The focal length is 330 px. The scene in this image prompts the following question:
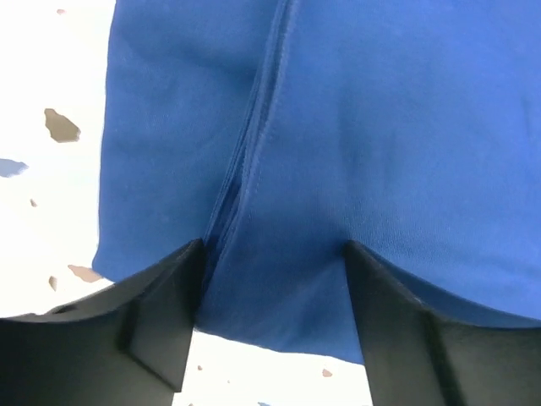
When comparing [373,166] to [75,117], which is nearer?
[373,166]

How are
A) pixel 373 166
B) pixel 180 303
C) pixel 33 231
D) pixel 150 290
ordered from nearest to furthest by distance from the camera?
pixel 150 290, pixel 180 303, pixel 373 166, pixel 33 231

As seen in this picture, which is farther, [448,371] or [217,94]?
[217,94]

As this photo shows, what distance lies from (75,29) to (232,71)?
0.277ft

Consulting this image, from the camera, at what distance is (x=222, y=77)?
123mm

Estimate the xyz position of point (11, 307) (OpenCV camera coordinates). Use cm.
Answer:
(-16.7, 6.2, 20.6)

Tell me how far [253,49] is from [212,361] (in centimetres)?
20.7

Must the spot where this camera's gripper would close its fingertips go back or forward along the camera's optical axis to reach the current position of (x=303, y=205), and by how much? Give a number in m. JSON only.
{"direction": "back", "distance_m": 0.018}

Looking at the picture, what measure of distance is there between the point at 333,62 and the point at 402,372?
10.1cm

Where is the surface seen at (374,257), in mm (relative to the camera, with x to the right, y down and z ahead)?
(35, 17, 118)

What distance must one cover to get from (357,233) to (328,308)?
3.7 cm

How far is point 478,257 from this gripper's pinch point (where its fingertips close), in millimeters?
98

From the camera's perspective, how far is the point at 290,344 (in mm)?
150

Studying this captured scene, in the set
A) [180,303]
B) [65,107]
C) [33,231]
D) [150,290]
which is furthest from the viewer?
[33,231]

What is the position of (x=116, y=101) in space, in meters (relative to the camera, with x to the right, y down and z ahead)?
(-0.065, -0.043, 0.133)

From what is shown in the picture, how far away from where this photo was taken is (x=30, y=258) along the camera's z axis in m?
0.19

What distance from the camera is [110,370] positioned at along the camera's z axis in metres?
0.07

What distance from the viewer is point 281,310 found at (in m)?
0.14

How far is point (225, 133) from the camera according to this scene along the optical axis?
13.2cm

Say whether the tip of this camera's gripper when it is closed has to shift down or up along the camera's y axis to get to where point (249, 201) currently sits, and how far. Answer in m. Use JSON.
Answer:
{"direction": "up", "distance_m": 0.020}

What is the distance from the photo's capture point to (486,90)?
132 millimetres

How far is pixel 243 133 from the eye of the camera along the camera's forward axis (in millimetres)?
129

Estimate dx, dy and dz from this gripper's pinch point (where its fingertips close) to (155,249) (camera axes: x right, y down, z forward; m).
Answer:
(-0.055, 0.001, 0.005)

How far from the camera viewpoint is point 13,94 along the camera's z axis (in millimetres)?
157

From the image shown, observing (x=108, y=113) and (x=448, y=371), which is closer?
(x=448, y=371)

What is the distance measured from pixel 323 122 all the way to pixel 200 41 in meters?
0.05

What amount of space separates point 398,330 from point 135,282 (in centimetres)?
7.3
